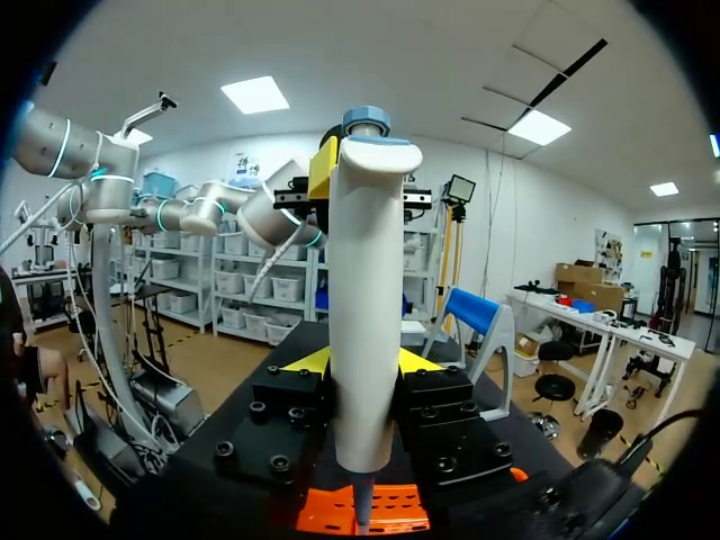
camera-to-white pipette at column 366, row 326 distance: 0.11 metres
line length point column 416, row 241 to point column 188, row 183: 3.37 metres
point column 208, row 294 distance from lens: 2.49 metres
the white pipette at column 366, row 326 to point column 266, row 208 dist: 0.31 metres
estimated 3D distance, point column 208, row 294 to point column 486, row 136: 3.95 metres
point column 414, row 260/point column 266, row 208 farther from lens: point column 414, row 260
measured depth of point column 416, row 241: 2.03 metres
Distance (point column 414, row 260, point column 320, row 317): 1.17 metres
